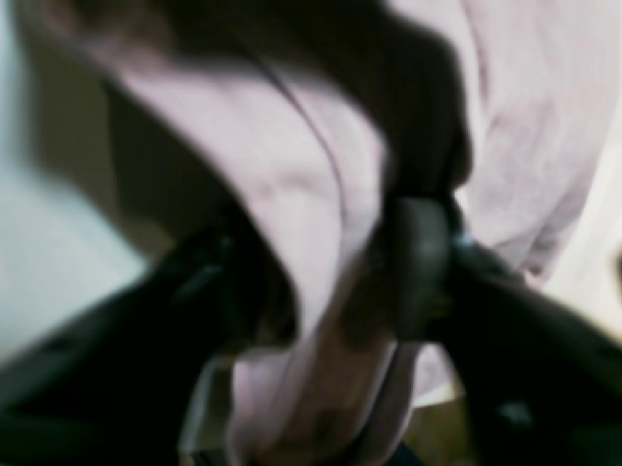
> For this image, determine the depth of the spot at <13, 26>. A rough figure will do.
8 cm
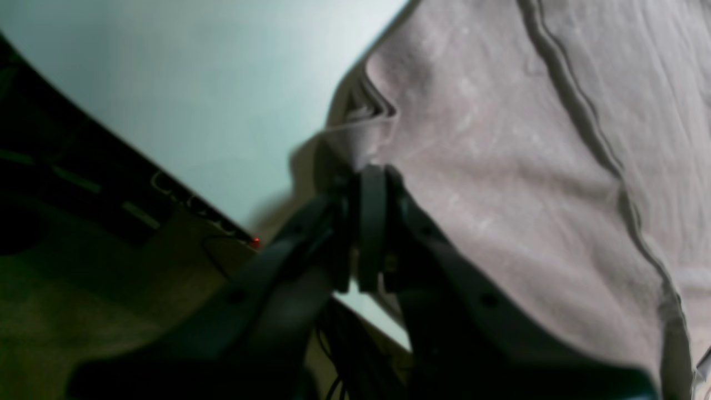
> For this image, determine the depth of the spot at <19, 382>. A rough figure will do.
66 cm
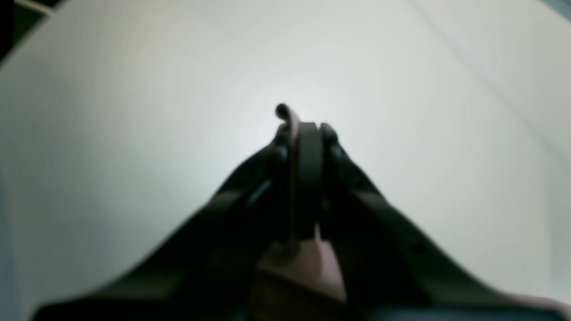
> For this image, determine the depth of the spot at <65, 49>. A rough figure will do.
23 cm
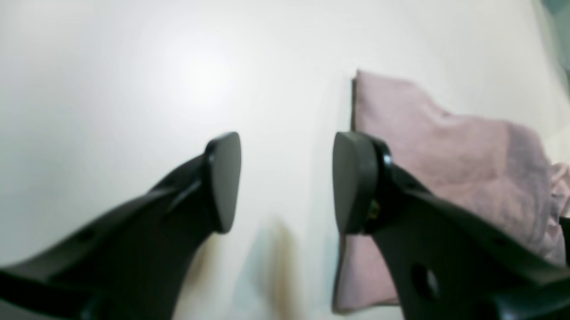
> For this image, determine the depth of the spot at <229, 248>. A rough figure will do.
16 cm
